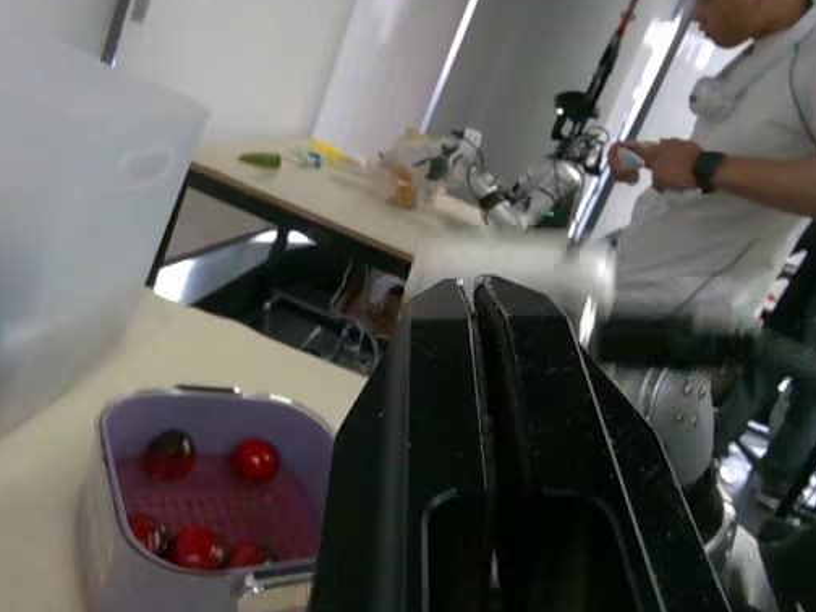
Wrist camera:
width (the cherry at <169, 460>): 3.1cm.
